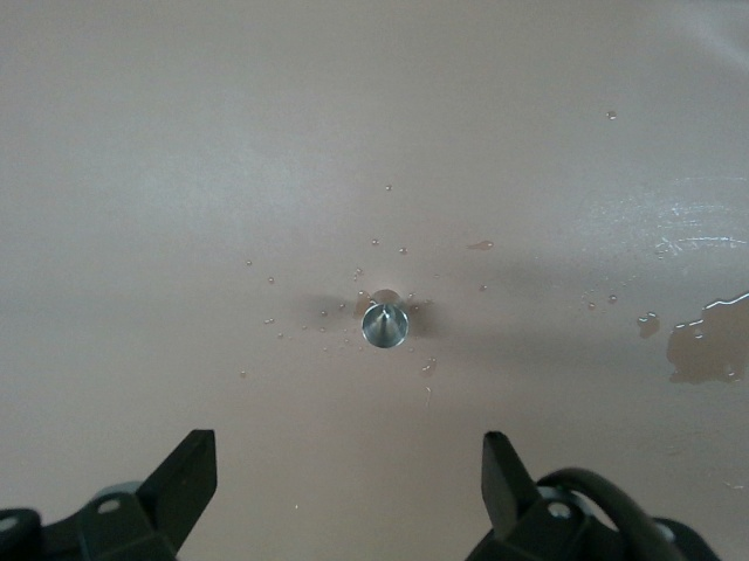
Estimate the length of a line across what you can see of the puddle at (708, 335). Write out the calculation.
Physical size ≈ 9.9 cm
Opposite edges: (708, 305), (708, 380)
Size in the image = 380 - 305 = 75 px
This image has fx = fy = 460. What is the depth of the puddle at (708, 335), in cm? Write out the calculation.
Distance = focal length * physical size / size in the image = 460 * 9.9 / 75 = 60.7 cm
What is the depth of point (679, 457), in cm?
60.2
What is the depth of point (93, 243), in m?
0.578
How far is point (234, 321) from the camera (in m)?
0.588
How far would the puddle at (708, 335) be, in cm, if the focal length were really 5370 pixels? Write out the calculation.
Distance = focal length * physical size / size in the image = 5370 * 9.9 / 75 = 708.8 cm
